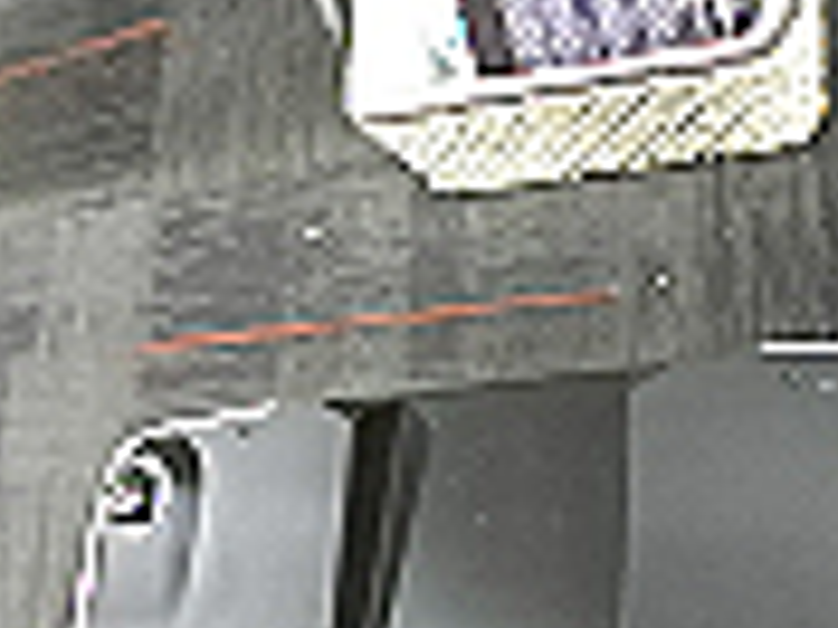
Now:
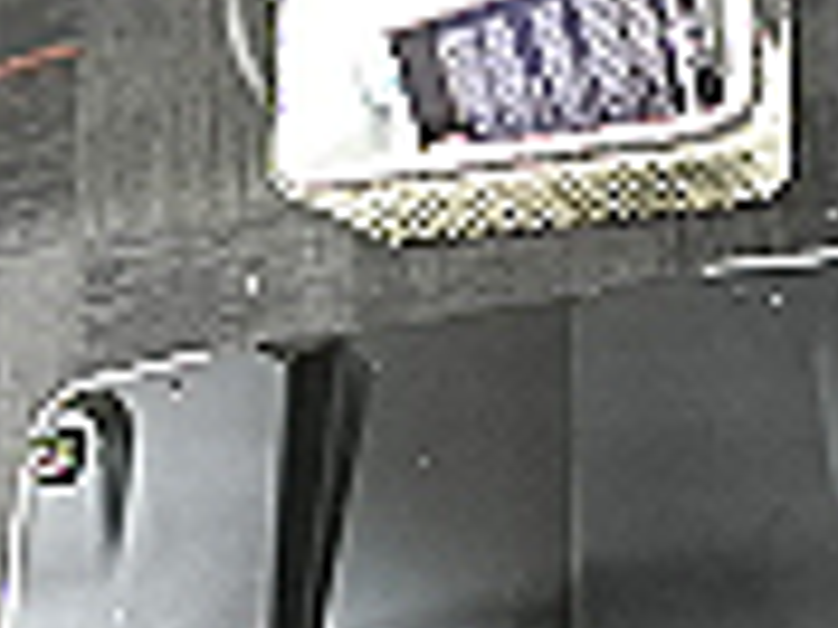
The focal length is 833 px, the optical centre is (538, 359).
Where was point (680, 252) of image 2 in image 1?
[718, 197]
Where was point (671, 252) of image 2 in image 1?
[709, 196]
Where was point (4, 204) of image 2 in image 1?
[88, 166]
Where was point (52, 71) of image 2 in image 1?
[140, 46]
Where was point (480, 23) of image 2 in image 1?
out of view
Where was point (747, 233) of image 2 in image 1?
[783, 175]
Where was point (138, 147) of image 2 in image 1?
[215, 112]
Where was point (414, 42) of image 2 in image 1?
out of view
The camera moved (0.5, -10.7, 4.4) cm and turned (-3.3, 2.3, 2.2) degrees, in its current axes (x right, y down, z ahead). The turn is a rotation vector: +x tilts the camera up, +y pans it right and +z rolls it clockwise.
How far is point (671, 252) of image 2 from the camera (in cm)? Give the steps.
Match in image 1: (709, 196)
Lens distortion: small
With the camera's turn undone = (709, 196) rotated by (3.3, -2.3, -2.2) degrees = (669, 141)
Disparity in y = 141 - 252 = -111 px
Pixels from centre = 141 - 359 = -218 px
Depth = (focal length × move down - pixels from centre × move ahead) / disparity = (833 × (-10.7) - (-218) × 4.4) / (-111) = (-8913.1 - (-959.2)) / (-111) = -7953.9 / (-111) = 71.7 cm
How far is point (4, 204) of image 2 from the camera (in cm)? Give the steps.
Match in image 1: (88, 166)
Lens distortion: small
With the camera's turn undone = (88, 166) rotated by (3.3, -2.3, -2.2) degrees = (28, 128)
Disparity in y = 128 - 204 = -76 px
Pixels from centre = 128 - 359 = -231 px
Depth = (focal length × move down - pixels from centre × move ahead) / disparity = (833 × (-10.7) - (-231) × 4.4) / (-76) = (-8913.1 - (-1016.4)) / (-76) = -7896.7 / (-76) = 103.9 cm
